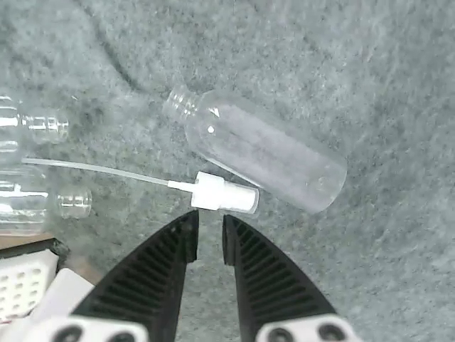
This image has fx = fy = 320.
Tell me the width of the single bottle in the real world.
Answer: About 48 millimeters
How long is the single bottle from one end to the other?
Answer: About 136 millimeters
